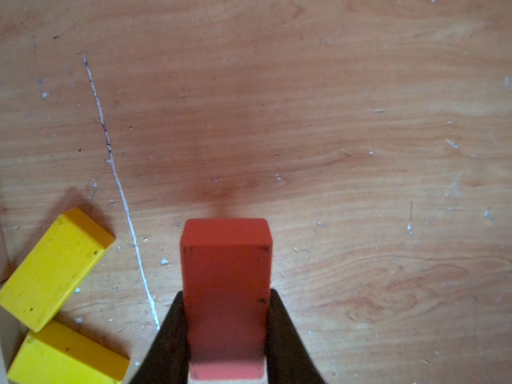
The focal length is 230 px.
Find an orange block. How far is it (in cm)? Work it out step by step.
Location: (226, 246)
Endpoints: (183, 299), (269, 299)
Span in the image = 269 − 183 = 86 px
Physical span ≈ 3.0 cm
Depth = focal length × physical span ÷ span in the image = 230 × 3.0 ÷ 86 = 8.0 cm
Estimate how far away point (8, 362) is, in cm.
13.1
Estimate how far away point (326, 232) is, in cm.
14.1
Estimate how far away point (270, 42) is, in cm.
13.0
